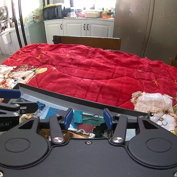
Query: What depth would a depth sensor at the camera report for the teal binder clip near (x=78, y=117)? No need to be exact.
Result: 0.19 m.
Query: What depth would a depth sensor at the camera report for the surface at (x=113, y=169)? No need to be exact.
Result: 0.04 m.
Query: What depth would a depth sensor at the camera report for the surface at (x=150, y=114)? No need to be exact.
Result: 0.20 m.
